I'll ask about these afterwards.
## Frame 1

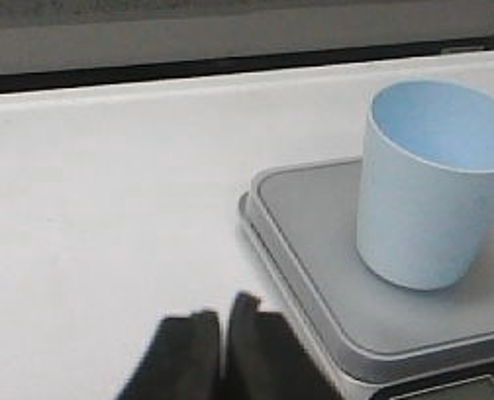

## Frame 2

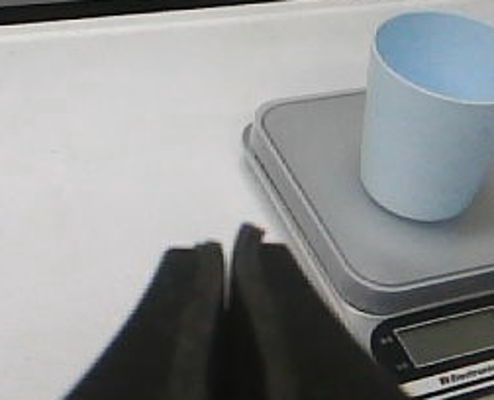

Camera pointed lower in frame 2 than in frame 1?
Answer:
Yes
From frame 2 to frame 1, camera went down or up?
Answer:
Up
